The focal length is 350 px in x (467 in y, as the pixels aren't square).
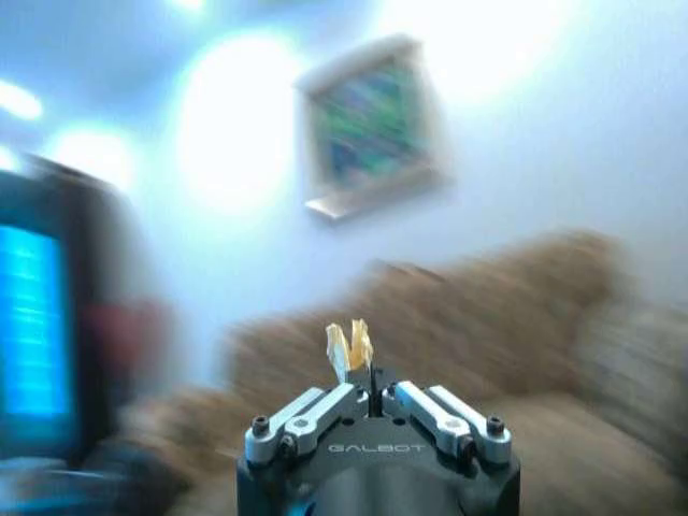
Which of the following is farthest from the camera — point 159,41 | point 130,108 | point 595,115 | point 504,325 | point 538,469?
point 130,108

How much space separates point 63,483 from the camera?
1.908m

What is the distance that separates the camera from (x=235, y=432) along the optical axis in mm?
1600

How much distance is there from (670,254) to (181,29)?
295.1 centimetres

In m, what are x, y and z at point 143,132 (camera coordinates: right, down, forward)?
(-1.585, -0.769, 2.720)

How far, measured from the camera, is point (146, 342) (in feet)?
8.215

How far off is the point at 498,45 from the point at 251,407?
196.7cm

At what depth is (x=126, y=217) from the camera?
9.014 feet

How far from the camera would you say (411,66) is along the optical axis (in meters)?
2.006

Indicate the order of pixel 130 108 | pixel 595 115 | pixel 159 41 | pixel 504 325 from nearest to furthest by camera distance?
pixel 504 325 → pixel 595 115 → pixel 159 41 → pixel 130 108

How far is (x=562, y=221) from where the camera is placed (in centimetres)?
174.9

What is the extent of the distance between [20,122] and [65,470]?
211.3 centimetres

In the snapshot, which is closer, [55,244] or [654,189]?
[654,189]

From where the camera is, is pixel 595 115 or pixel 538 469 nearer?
pixel 538 469

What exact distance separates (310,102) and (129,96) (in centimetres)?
159.6

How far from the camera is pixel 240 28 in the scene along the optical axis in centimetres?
244.7

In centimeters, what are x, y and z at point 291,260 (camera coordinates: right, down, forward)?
(-34.8, -1.6, 223.6)

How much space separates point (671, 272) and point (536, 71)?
96.0 cm

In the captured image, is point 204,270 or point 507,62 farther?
point 204,270

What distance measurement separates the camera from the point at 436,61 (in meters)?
1.999

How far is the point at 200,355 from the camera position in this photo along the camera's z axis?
2.429 meters

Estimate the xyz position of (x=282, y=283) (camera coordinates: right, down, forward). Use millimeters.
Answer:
(-412, 93, 2251)

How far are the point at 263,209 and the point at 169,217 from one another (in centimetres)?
81.7
